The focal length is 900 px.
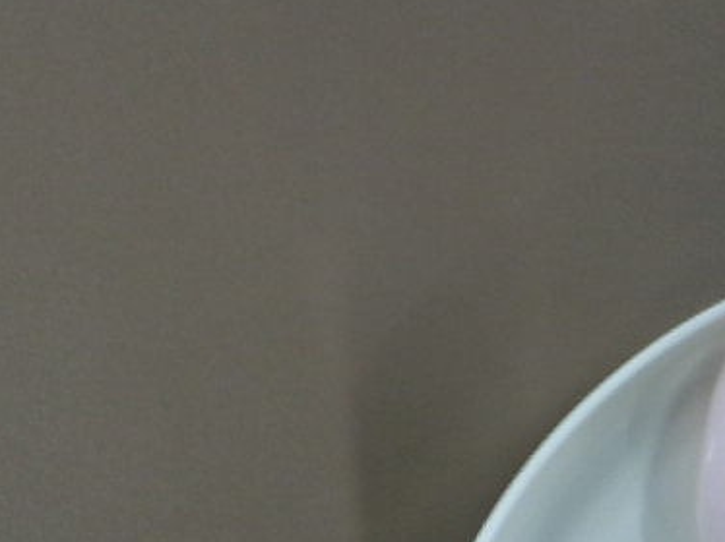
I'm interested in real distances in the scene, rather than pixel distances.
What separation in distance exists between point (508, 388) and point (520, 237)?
27mm

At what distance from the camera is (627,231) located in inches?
6.36

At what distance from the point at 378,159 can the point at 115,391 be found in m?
0.062

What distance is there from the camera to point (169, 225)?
15.7 centimetres

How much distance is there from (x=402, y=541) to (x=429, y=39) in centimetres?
8.9

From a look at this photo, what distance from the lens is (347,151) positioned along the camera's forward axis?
159 millimetres

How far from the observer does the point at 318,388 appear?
15.8cm

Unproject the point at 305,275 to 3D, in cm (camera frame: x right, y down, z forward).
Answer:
(-1.0, 0.1, 15.8)

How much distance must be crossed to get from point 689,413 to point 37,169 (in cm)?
12.0

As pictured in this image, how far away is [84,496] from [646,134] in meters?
0.118

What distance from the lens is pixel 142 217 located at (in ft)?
0.514

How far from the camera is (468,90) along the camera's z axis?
0.526ft

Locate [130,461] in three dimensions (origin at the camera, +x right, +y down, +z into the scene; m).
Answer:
(-0.041, 0.033, 0.156)

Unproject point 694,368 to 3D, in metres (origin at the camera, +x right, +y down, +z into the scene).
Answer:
(0.058, 0.017, 0.156)

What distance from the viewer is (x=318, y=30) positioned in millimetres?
159

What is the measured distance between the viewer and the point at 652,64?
0.532ft

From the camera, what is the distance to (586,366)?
16.1 centimetres

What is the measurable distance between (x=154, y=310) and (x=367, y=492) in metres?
0.049
